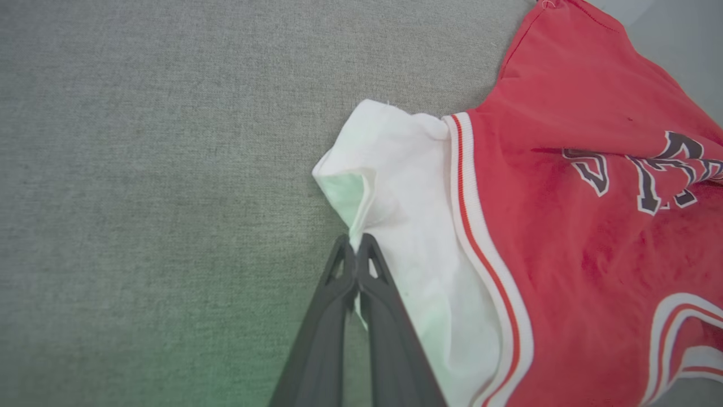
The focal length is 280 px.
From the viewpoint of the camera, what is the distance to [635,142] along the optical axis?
0.182 meters

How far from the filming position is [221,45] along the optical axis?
0.155 m

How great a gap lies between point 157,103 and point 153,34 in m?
0.050

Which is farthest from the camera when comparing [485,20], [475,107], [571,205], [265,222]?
[485,20]

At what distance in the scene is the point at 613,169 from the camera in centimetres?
17.1

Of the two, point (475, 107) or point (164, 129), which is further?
point (475, 107)

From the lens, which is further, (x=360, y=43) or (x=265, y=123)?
(x=360, y=43)

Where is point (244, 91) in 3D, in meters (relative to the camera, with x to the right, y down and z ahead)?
(-0.063, -0.066, 0.146)

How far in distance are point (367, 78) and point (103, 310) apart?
172mm

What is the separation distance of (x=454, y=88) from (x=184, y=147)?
164 mm

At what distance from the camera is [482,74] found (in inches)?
7.60

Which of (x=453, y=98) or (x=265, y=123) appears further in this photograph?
(x=453, y=98)

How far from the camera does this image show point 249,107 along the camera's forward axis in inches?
5.66

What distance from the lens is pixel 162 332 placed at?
4.14 inches

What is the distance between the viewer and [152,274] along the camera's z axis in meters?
0.110

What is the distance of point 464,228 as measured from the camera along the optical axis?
0.127 m

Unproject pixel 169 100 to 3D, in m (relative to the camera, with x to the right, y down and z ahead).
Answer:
(-0.097, -0.058, 0.136)

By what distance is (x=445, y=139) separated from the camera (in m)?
0.150

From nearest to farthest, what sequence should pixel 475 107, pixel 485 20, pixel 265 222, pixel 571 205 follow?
pixel 265 222, pixel 571 205, pixel 475 107, pixel 485 20

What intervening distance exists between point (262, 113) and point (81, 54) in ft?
0.336

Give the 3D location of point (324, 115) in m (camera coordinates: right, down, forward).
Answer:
(-0.020, -0.055, 0.152)

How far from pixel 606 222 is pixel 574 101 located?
9.0 cm

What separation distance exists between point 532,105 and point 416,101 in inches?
2.98
